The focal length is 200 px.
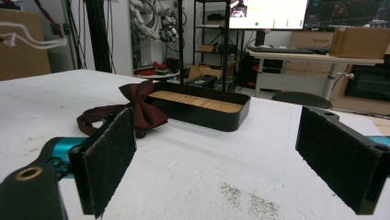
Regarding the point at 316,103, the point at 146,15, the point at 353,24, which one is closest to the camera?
the point at 316,103

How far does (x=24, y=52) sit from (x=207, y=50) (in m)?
2.13

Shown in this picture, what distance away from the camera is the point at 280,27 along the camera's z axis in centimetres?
156.9

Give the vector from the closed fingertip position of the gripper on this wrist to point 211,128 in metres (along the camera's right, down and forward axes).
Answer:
(0.015, 0.020, 0.181)

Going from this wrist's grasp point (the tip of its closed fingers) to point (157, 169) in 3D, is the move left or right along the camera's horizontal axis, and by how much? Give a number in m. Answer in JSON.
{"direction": "left", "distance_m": 0.047}

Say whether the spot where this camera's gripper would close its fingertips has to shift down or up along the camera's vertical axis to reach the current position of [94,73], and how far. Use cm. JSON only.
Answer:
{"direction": "up", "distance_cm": 11.8}

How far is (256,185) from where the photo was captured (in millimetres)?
186

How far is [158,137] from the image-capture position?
0.873 feet

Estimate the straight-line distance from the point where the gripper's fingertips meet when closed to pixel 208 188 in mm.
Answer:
95

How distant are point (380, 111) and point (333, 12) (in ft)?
4.18

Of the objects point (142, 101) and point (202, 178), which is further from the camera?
point (142, 101)

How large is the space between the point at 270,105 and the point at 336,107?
2276 mm

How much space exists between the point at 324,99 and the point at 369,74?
1362 mm

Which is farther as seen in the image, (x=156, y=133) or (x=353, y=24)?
(x=353, y=24)

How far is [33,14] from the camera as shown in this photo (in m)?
1.71

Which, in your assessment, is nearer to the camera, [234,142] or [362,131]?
[234,142]

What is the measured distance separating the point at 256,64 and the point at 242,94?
2510 millimetres

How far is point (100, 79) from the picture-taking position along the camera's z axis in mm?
554

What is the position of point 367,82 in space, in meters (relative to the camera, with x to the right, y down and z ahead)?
(1.761, -0.283, 2.026)

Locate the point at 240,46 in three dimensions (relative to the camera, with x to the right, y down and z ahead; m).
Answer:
(0.681, -0.950, 2.985)

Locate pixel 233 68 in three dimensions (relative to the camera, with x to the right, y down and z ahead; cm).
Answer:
(51.4, -55.8, 269.2)

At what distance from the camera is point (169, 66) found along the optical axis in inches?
125.12

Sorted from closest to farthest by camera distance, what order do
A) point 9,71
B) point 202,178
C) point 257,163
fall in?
point 202,178 → point 257,163 → point 9,71

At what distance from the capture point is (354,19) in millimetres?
1410

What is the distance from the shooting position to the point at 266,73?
5.819 feet

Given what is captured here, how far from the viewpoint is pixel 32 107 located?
1.160 ft

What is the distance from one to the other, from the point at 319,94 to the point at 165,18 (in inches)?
93.90
